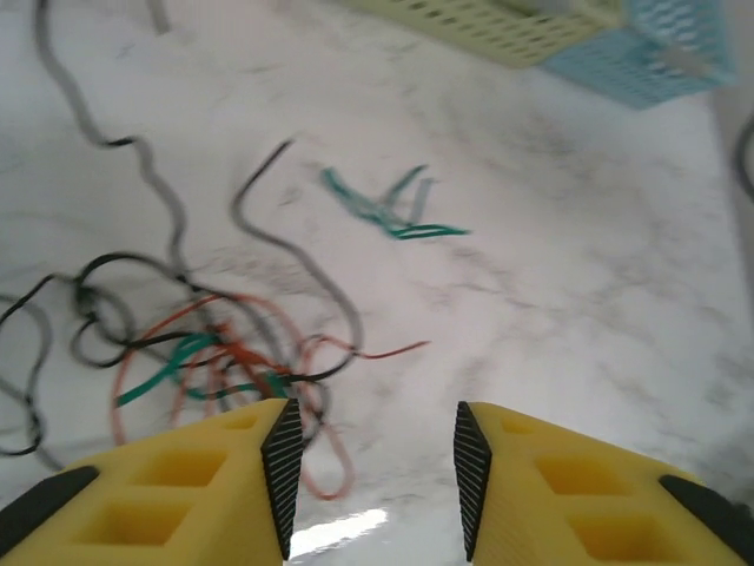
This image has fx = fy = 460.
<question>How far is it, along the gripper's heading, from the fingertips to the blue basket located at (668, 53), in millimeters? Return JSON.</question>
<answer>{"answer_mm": 348}</answer>
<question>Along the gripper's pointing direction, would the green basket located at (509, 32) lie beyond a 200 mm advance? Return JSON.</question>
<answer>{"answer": true}</answer>
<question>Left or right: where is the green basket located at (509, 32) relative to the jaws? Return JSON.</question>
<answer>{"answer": "right"}</answer>
